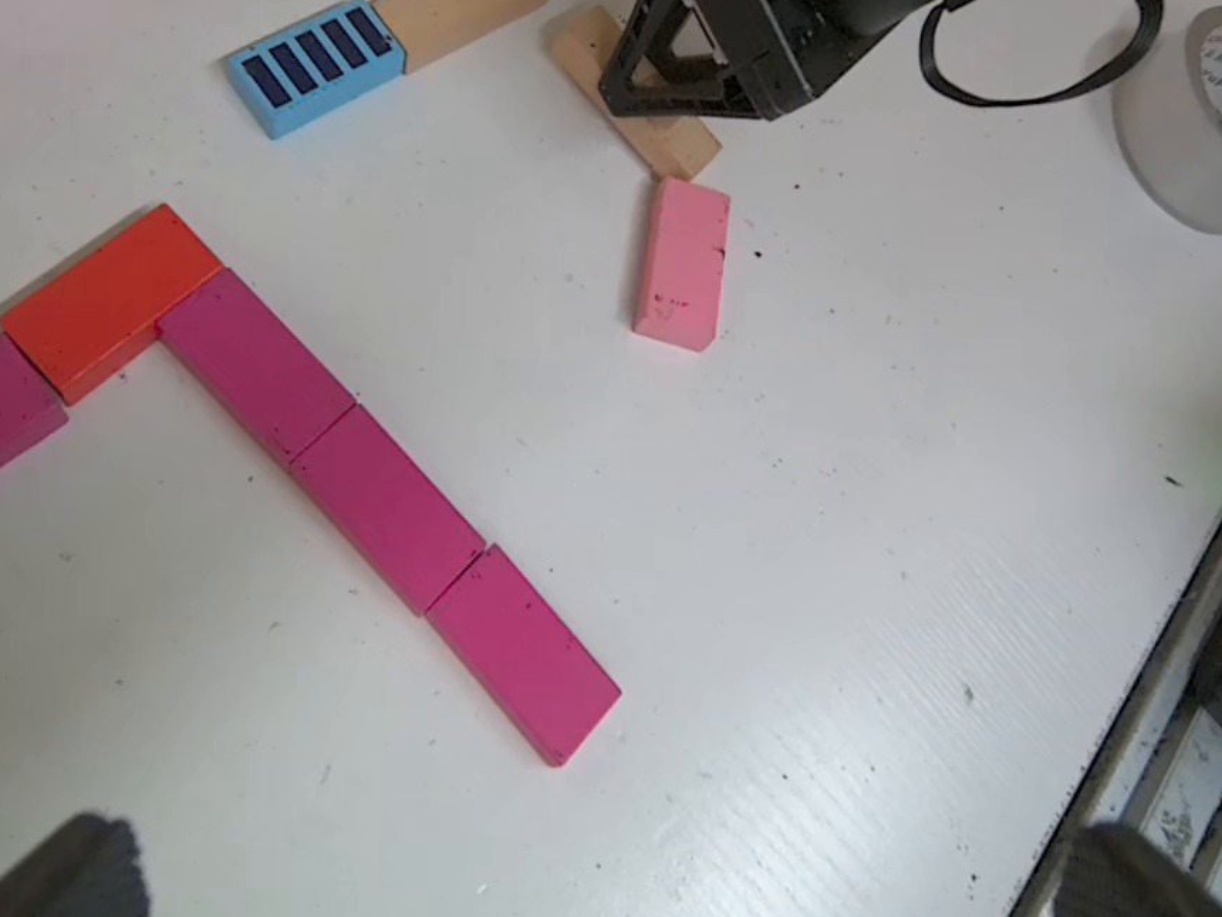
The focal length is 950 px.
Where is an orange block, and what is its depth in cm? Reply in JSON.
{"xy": [84, 327], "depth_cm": 28.7}
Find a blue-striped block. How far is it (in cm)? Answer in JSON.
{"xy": [320, 61], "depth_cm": 34.7}
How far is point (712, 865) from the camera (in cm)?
29.4
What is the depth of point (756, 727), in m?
0.314
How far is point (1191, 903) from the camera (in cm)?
8.0
